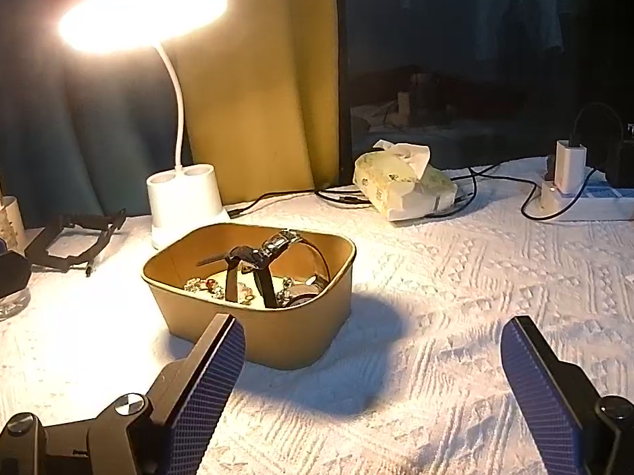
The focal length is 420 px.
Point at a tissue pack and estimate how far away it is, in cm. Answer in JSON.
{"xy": [403, 179], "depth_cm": 46.9}
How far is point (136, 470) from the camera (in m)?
0.05
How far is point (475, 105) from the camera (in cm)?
65.7
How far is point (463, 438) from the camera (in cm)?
20.4
